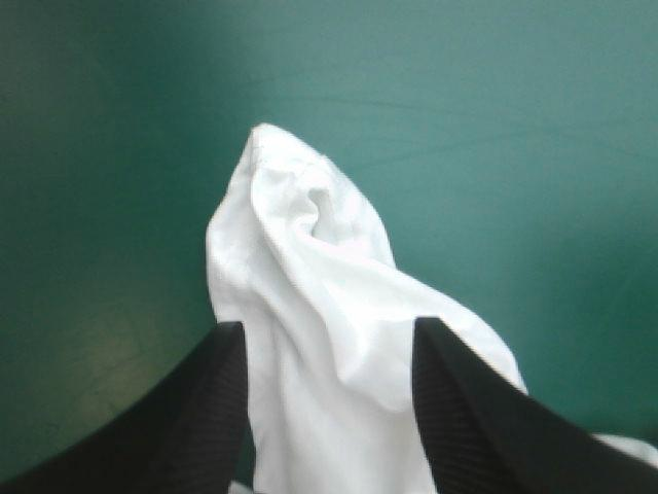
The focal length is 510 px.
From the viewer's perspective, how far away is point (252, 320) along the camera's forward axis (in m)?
0.20

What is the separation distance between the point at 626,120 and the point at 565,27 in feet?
0.15

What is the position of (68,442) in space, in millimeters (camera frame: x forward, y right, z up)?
(213, -106, -92)

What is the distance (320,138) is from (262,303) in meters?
0.07

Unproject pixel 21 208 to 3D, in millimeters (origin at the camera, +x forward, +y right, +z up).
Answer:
(215, -127, 6)

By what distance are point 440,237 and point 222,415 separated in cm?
13.8

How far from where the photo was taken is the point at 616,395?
21.2 centimetres

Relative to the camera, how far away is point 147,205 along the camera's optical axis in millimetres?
215

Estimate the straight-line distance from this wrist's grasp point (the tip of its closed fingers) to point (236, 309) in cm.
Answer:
9.0

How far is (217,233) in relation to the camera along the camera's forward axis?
8.09 inches

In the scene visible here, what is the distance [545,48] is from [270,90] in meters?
0.12

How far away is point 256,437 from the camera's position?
0.662 feet

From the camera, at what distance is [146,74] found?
0.22 meters

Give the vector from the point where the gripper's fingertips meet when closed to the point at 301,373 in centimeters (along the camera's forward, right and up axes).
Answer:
(7.5, -1.0, -2.7)

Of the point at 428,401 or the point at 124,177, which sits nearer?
the point at 428,401

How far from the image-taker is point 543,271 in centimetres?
21.3

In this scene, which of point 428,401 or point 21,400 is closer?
point 428,401

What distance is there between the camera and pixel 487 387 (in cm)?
8.5

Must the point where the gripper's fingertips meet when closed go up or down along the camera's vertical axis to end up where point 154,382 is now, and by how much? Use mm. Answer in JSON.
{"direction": "down", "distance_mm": 36}

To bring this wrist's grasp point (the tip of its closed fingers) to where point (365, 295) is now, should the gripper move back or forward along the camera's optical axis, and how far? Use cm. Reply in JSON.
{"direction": "forward", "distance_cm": 7.7}

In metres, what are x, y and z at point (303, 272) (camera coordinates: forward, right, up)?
(0.193, -0.008, -0.019)

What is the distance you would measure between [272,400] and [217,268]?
5.6 centimetres

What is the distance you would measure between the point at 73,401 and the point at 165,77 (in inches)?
5.56

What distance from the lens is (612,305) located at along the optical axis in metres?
0.21

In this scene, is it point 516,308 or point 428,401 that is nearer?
point 428,401
